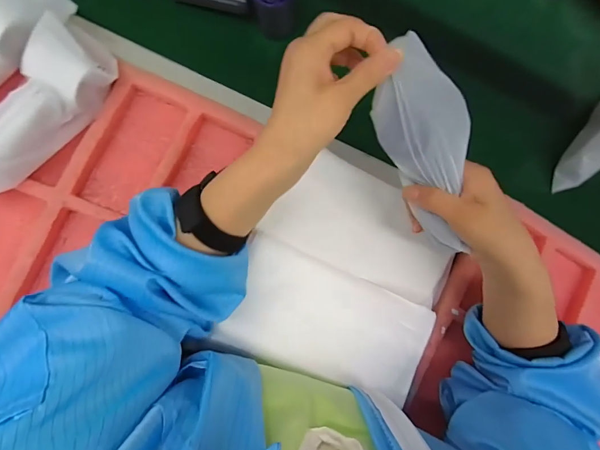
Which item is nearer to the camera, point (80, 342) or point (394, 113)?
point (80, 342)

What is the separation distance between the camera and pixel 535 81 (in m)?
0.51

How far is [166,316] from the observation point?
278 millimetres

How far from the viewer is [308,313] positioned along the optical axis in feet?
1.30

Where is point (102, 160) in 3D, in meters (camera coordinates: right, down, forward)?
(-0.220, -0.072, 0.380)

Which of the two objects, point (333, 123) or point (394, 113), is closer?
point (333, 123)

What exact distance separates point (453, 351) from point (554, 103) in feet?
1.25

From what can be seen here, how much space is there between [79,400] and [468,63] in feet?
2.08

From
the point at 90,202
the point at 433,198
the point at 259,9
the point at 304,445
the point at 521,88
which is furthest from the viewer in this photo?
the point at 521,88

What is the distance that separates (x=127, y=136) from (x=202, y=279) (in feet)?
0.68

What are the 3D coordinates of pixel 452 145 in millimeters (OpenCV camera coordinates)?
(125, -65, 286)

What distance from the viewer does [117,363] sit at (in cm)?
21.5

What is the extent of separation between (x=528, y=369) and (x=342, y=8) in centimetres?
57.2

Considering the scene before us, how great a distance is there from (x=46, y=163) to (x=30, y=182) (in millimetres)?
25

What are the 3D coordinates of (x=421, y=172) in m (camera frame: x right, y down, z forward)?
(0.104, -0.045, 0.299)

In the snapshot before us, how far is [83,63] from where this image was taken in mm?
340

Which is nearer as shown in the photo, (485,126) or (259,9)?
(259,9)

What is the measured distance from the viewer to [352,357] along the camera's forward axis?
1.259 ft

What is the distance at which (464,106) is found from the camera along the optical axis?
0.933 feet

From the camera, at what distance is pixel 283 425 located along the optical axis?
260 mm

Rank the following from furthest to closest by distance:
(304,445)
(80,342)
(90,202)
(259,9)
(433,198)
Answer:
1. (259,9)
2. (90,202)
3. (433,198)
4. (304,445)
5. (80,342)

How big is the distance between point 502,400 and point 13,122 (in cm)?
52.5

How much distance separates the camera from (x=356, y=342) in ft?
1.26
